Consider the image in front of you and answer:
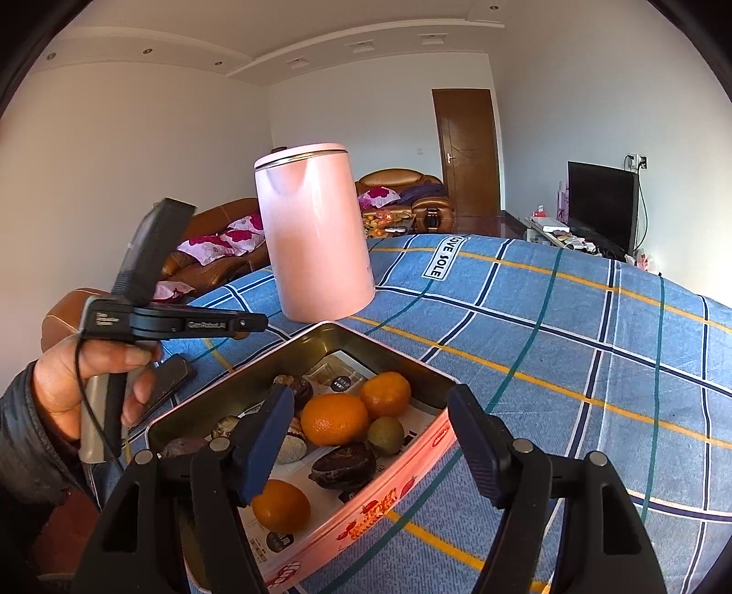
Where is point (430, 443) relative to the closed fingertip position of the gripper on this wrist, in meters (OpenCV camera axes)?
(0.034, 0.038, 0.018)

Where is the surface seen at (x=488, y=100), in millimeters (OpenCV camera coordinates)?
(1763, -3163, 2971)

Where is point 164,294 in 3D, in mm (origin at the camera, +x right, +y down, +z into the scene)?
(-1038, -102, 1143)

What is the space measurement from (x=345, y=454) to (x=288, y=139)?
4697 mm

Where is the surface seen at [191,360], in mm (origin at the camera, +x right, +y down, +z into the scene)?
(-233, 60, 313)

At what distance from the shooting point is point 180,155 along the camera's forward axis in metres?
2.173

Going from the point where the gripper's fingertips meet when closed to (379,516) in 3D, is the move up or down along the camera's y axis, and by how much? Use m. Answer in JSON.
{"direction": "down", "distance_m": 0.084}

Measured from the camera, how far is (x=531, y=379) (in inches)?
8.39

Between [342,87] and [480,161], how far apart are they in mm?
2355

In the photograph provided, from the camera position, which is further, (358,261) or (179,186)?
(179,186)

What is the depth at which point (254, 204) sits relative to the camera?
3.094 meters

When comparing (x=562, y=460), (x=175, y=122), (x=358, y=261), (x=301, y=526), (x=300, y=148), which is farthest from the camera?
(x=175, y=122)

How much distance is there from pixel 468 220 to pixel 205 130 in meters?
3.822

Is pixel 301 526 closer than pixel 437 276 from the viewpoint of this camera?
Yes

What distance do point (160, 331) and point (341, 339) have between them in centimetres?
16.3

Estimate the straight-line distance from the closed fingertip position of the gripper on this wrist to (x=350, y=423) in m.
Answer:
0.055

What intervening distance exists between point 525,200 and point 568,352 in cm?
346.4

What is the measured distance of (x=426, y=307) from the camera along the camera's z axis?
13.43 inches

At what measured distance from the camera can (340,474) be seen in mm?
139

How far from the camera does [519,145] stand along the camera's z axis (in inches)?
103.22

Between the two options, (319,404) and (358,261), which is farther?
(358,261)

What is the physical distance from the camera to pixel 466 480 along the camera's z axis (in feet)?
0.497

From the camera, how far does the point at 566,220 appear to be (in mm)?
1714

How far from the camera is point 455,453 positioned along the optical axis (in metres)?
0.172

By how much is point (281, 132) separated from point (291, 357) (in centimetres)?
467.0

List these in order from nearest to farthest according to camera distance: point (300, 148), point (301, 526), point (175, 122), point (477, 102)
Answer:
point (301, 526) → point (300, 148) → point (175, 122) → point (477, 102)

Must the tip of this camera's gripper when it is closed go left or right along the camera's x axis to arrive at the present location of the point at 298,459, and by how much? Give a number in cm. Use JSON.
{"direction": "left", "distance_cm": 5.3}
